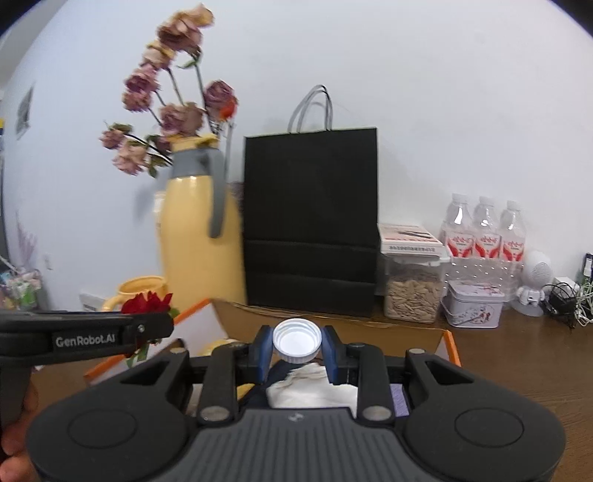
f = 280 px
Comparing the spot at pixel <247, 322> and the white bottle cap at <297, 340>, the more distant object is the spot at pixel <247, 322>.
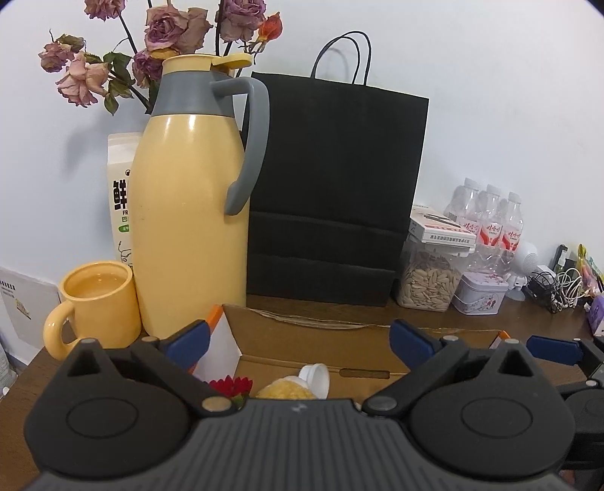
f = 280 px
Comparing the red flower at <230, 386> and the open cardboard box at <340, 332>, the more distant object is the open cardboard box.
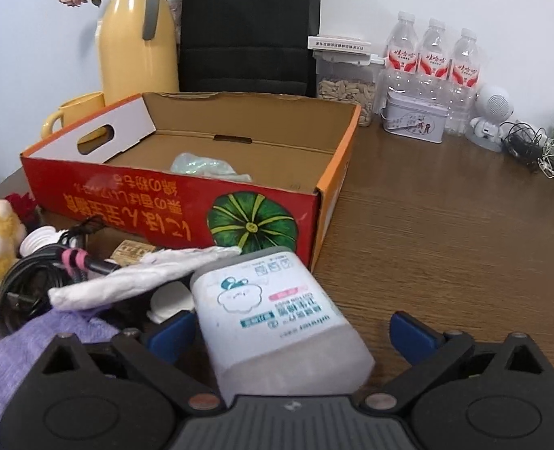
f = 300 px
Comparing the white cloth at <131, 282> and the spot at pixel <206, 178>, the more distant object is the spot at pixel <206, 178>.
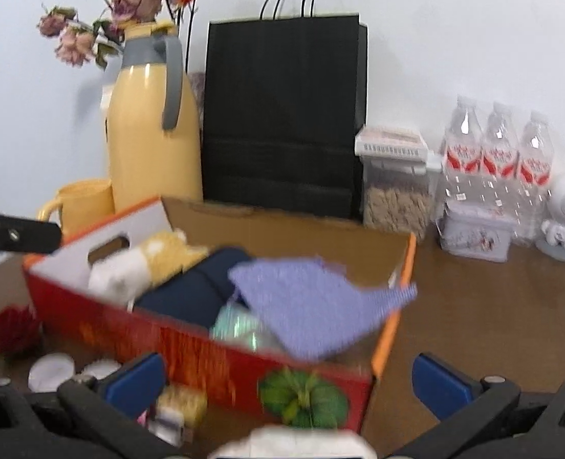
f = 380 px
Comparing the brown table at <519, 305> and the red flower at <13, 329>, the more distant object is the brown table.
